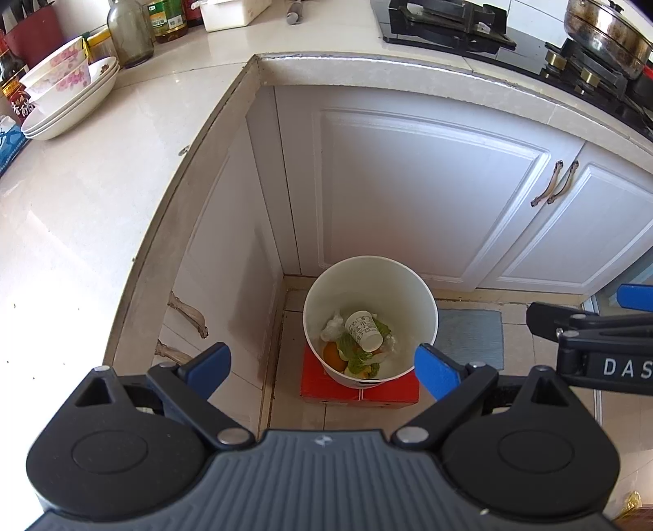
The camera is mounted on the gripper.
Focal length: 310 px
Operator: How far does the camera sit from the counter at (x=102, y=196)?
Robot: About 8.0 inches.
Operator: How far back from the lens is the spot at pixel (x=376, y=217)?
Robot: About 27.2 inches.
Operator: Does the camera see the white bin at (x=408, y=286) from a shorter distance than the spot at pixel (x=492, y=61)? Return a boolean.
Robot: False
Operator: Tell me the distance from the viewpoint to the trash at (x=359, y=341).
Robot: About 26.8 inches.
Operator: What distance separates the spot at pixel (x=148, y=189) from the camera?
Robot: About 7.9 inches.
Operator: Are the camera and the spot at pixel (x=260, y=325) more than 10 inches apart? Return a boolean.
Robot: True
Operator: So how far away from us is the spot at pixel (x=132, y=303) in this picture?
Robot: About 6.6 inches.
Operator: How far away from the viewer does the spot at pixel (x=333, y=273) sit?
Robot: About 23.0 inches.
